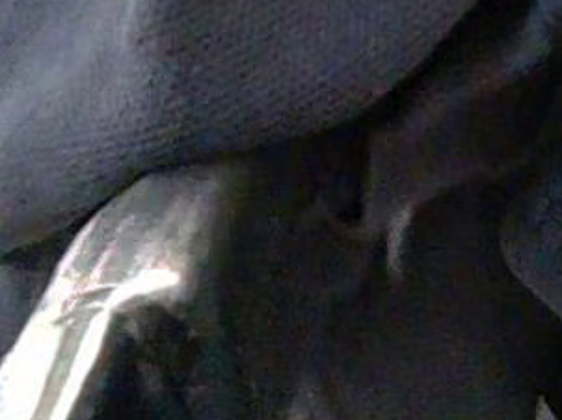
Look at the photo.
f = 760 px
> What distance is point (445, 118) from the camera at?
7.2 centimeters.
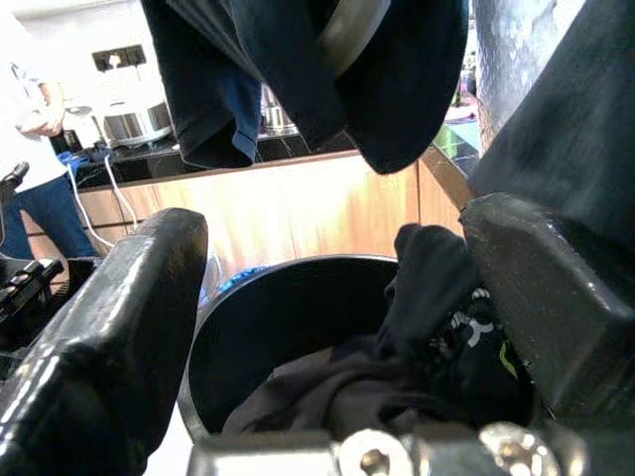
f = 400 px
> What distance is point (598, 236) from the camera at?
6.9 centimeters.
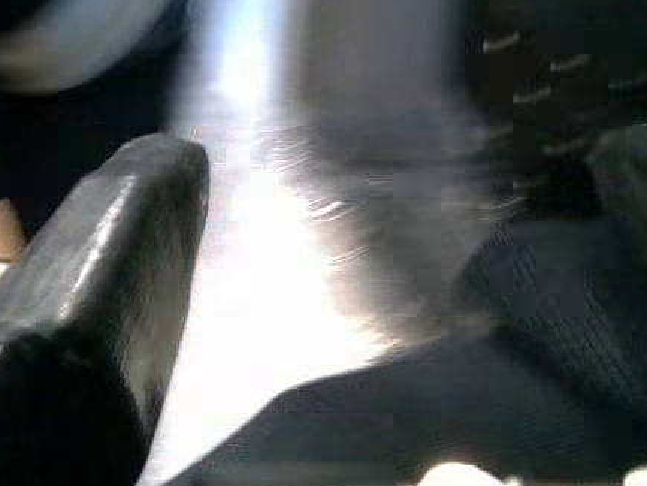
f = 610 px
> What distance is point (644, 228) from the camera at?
8.5 centimeters.
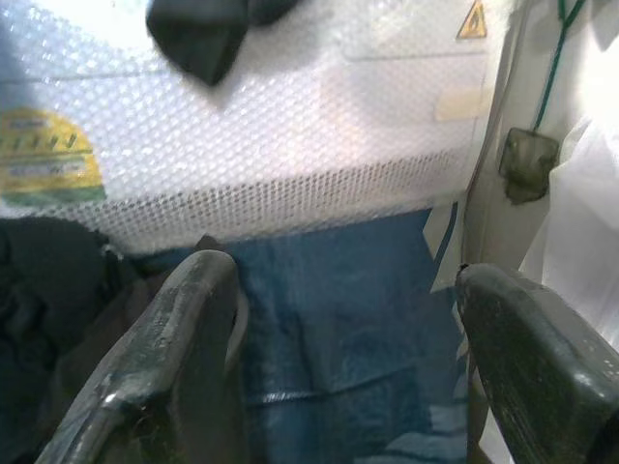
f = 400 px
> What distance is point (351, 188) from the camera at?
45.2 centimeters.
